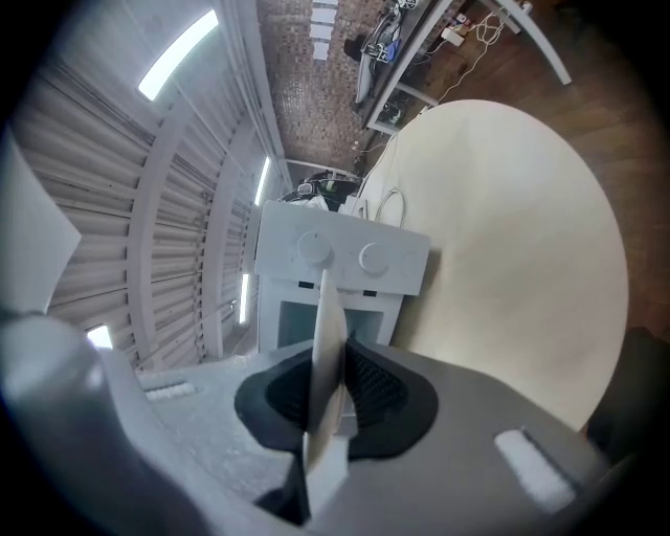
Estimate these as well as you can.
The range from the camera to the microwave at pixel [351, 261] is 201mm.
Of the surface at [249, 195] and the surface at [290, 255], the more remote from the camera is the surface at [249, 195].
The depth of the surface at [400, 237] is 206mm.
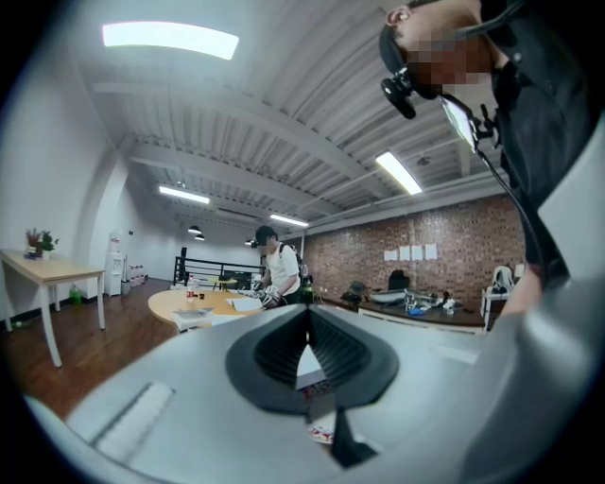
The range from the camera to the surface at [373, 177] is 2573mm.
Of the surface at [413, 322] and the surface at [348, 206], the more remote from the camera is the surface at [348, 206].
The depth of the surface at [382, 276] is 2974mm.
